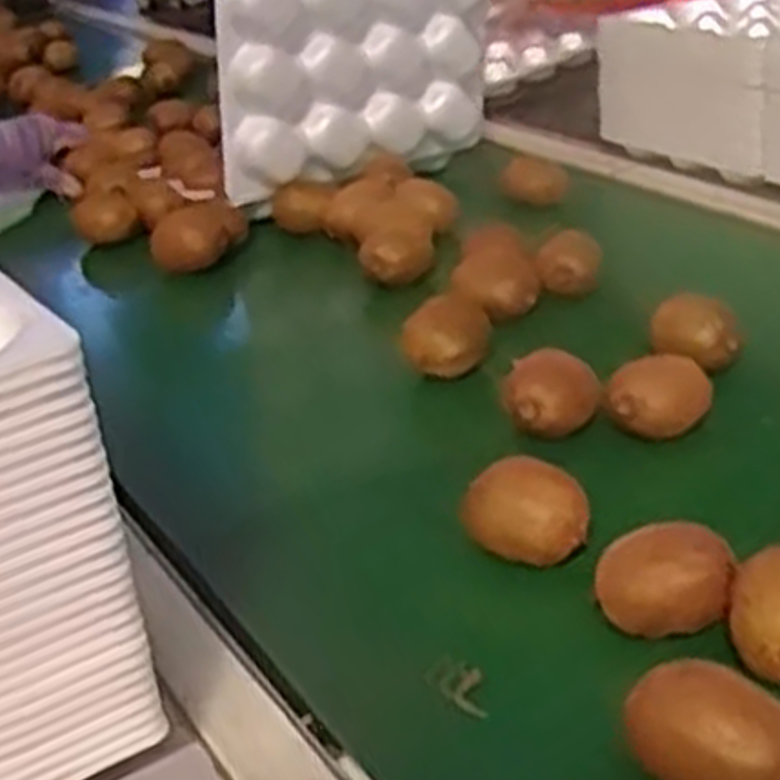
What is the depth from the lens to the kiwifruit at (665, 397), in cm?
81.5
